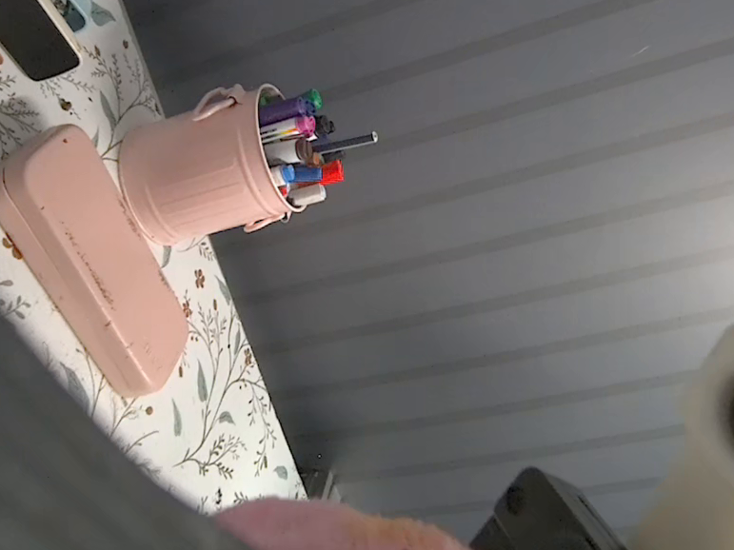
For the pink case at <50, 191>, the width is 6.5 cm.
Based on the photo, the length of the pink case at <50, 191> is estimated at 16.3 cm.
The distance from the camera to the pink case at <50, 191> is 36.2 cm.
